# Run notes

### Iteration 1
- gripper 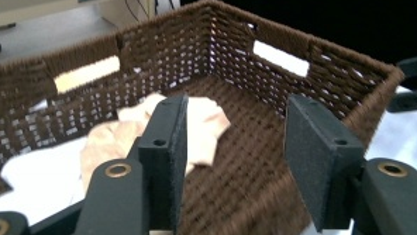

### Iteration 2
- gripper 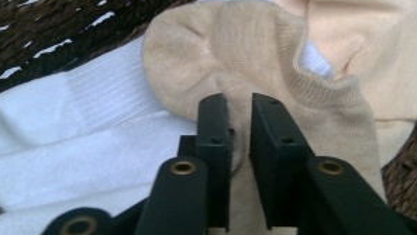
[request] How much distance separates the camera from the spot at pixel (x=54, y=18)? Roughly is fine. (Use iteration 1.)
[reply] Approximately 1977 mm.
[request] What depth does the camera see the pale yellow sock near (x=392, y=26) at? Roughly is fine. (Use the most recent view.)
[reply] 134 mm, roughly.
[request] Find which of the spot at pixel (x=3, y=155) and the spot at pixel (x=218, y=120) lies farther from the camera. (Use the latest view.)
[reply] The spot at pixel (x=3, y=155) lies farther out.
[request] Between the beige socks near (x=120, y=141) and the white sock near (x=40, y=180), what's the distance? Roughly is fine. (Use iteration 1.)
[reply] Roughly 84 mm in a straight line.
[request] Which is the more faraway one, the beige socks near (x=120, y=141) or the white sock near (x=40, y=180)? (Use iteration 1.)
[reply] The beige socks is further away.
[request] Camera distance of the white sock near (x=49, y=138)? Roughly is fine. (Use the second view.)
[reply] Roughly 132 mm.
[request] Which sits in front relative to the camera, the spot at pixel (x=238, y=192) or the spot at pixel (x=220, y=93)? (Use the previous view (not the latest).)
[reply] The closer one is the spot at pixel (x=238, y=192).
